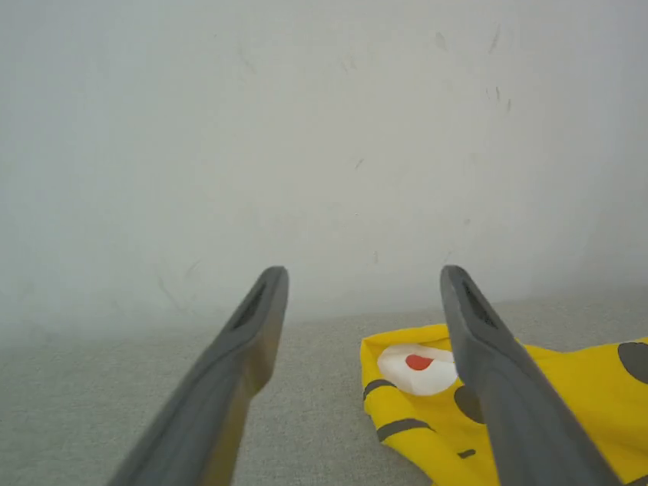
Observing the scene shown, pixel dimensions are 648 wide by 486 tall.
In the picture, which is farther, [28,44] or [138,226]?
[138,226]

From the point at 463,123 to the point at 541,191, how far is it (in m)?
0.162

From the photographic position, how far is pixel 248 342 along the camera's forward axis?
80mm

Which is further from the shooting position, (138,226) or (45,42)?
(138,226)

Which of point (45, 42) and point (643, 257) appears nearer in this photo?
point (45, 42)

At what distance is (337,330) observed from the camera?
36.5 centimetres

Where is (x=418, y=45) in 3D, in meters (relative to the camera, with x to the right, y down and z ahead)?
(0.100, -0.213, 0.391)

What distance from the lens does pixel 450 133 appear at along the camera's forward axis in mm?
440

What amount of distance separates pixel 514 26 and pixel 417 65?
11.9 cm

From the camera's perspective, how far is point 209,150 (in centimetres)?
42.8

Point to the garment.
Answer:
(578, 410)

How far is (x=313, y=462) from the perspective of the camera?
23.7cm

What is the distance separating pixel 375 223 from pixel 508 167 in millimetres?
191

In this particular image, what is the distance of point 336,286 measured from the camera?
1.739 ft

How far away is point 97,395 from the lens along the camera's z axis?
0.302m

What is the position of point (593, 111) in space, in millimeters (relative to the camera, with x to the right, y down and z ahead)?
(347, -170, 441)

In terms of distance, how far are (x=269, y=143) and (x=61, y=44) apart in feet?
0.679

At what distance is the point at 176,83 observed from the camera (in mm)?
394
